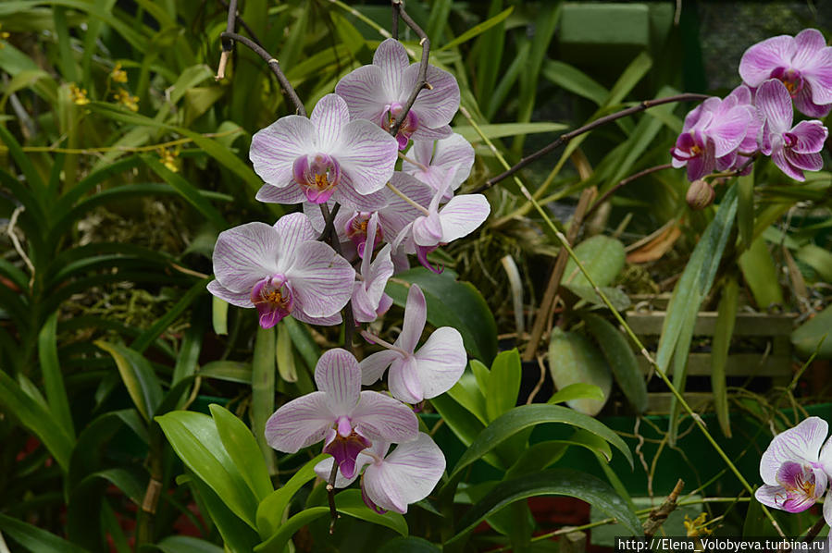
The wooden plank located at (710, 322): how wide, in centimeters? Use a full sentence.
To grasp the wooden plank located at (710, 322), the gripper must open about 2.2 centimeters.
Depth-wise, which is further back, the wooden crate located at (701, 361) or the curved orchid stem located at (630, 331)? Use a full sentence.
For the wooden crate located at (701, 361) versus the curved orchid stem located at (630, 331), the deeper object is the wooden crate.
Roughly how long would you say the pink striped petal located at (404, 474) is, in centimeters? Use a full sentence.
At full length, the pink striped petal located at (404, 474) measures close to 5.1 centimeters.
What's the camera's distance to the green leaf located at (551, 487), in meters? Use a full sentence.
The green leaf located at (551, 487) has a depth from the camera of 0.699 meters.
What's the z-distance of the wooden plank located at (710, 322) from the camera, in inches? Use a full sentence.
The wooden plank located at (710, 322) has a depth from the camera of 37.3 inches.
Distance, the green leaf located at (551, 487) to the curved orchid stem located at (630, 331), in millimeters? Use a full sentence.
The curved orchid stem located at (630, 331) lies at a distance from the green leaf located at (551, 487) of about 128 millimeters.
